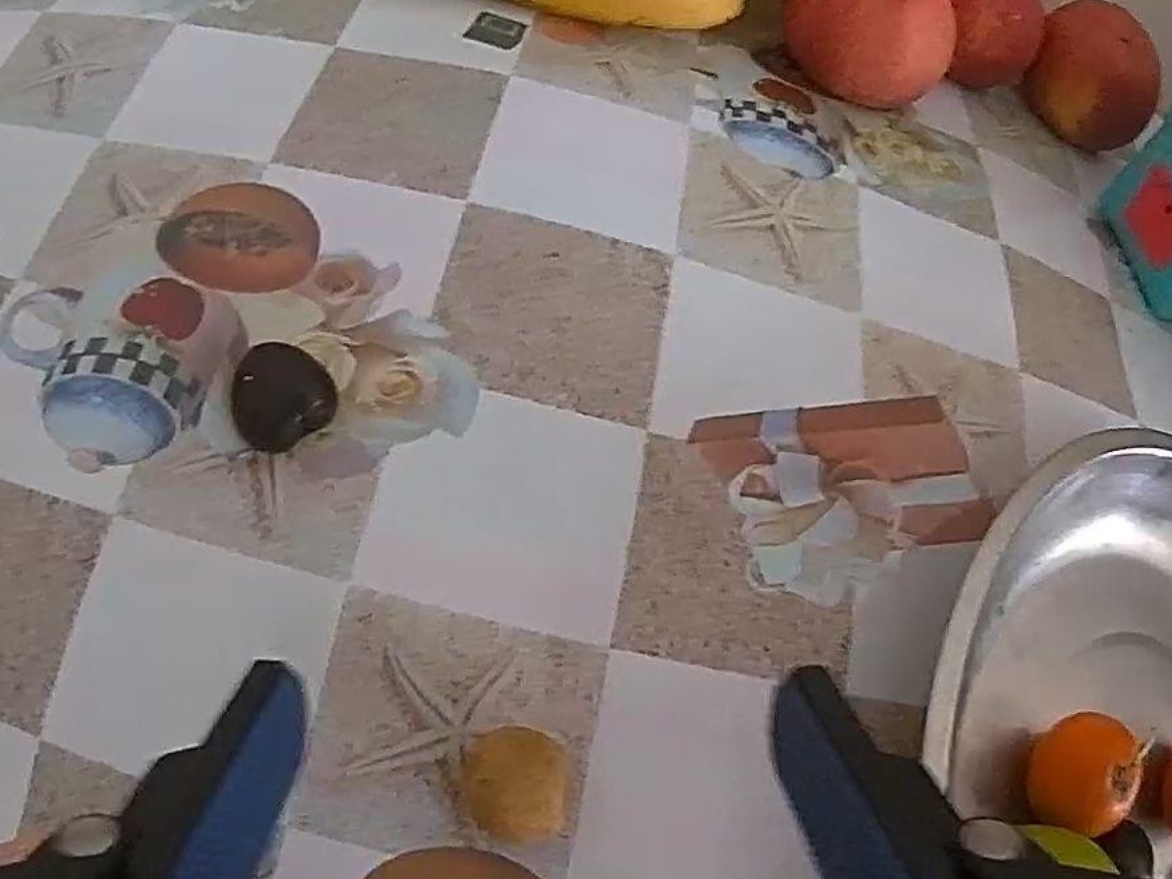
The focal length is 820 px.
Question: Should a gripper that must stay clear of the dark plum avoid moving right from the small brown fruit at (513,781), as seen by the camera?
Answer: No.

Question: If rows were numbered upward starting from the bottom edge, which of the dark plum or the small brown fruit at (513,781) would be in a lower-numbered row?
Answer: The small brown fruit.

Question: From the viewpoint of someone standing in front of the camera but facing away from the lens, on which side, right or left, does the small brown fruit at (513,781) sit relative to the dark plum?
Answer: Right.

